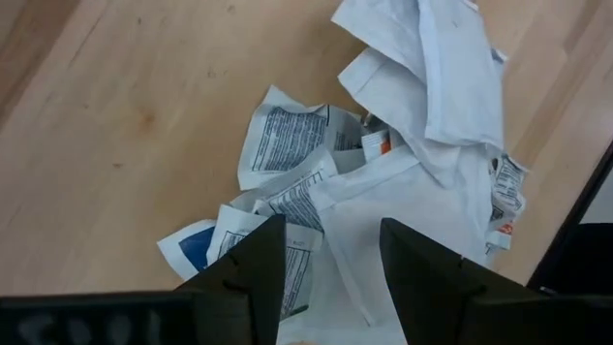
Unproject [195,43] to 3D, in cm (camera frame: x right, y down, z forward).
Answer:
(-4.2, -4.9, 11.8)

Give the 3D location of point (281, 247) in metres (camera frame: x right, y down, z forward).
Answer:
(-0.007, 0.021, 0.088)

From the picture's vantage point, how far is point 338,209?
110mm

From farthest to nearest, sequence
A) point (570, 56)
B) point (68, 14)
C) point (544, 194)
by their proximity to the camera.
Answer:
point (544, 194) > point (570, 56) > point (68, 14)

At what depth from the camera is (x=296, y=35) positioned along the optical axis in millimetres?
131

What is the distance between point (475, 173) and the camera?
0.417ft

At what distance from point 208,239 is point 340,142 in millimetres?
68

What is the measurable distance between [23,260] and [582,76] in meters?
0.322

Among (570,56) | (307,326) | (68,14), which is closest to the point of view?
(68,14)

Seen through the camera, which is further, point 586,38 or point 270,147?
point 586,38

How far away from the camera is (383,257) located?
0.102 metres

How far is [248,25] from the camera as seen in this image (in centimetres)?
12.3

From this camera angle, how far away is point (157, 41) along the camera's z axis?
11.3 cm

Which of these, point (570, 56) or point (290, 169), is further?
point (570, 56)

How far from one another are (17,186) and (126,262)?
4.5 centimetres

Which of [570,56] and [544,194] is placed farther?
[544,194]

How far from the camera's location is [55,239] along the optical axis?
11.4cm

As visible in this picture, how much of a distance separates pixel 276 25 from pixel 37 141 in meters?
0.096

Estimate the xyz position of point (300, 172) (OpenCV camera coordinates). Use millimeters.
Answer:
(-2, 0, 125)

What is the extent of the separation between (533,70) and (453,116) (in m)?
0.122

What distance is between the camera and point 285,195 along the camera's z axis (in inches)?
4.98

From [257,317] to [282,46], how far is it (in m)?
0.105

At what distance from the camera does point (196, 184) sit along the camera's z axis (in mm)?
129
